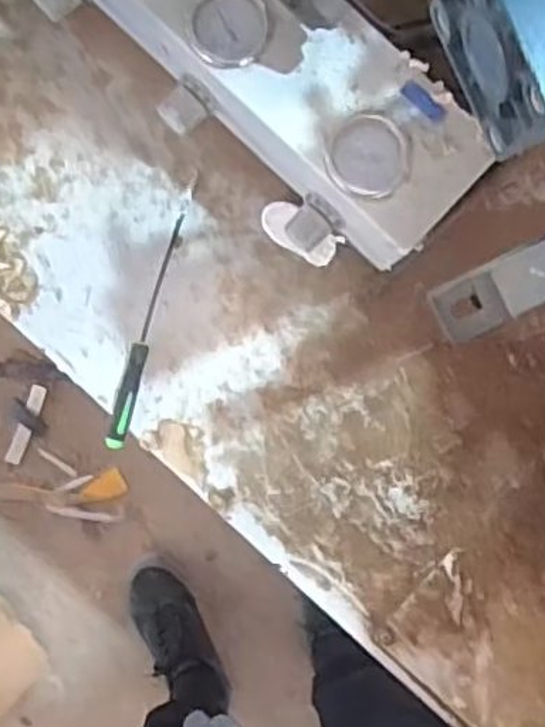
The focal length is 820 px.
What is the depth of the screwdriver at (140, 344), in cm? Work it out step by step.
Edges: (180, 211), (117, 450)
Real size across the view: about 20.4 cm
Size in the image = sqrt((180 - 117)^2 + (450 - 211)^2) = 247 px
Depth = focal length * real size / size in the image = 820 * 20.4 / 247 = 67.7 cm
